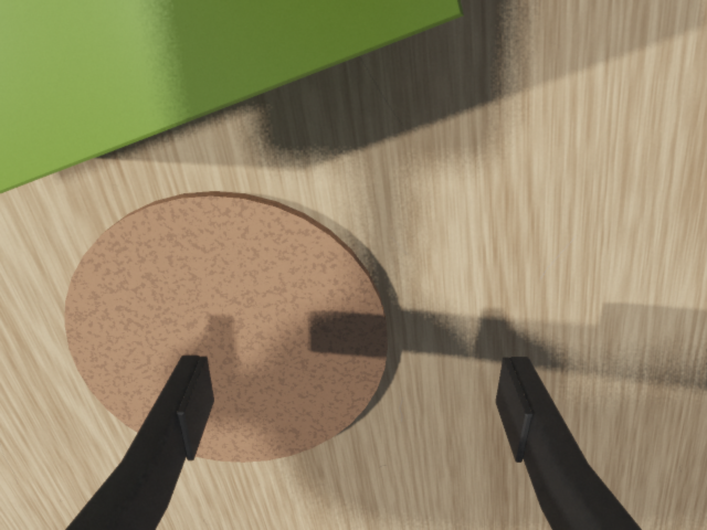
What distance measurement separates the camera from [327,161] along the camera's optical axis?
0.416 feet

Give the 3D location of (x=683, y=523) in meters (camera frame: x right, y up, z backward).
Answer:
(0.122, -0.095, -0.190)

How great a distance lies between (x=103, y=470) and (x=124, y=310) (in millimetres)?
69

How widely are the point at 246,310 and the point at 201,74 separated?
0.266 feet

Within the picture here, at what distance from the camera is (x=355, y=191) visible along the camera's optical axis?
0.130 metres

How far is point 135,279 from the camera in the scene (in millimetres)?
136

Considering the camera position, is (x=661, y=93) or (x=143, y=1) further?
(x=661, y=93)

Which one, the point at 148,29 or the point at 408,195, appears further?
the point at 408,195

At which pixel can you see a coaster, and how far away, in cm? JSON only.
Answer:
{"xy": [235, 309], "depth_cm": 14.1}

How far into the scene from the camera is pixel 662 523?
189mm

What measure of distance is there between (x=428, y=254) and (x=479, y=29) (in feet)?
0.183

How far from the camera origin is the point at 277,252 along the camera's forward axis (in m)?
0.133

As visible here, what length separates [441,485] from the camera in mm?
178

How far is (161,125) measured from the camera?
73mm

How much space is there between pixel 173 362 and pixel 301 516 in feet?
0.258

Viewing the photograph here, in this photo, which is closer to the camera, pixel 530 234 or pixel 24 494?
pixel 530 234

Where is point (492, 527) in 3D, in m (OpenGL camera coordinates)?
(0.051, -0.096, -0.189)

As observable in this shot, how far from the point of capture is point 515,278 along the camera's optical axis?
0.467 ft
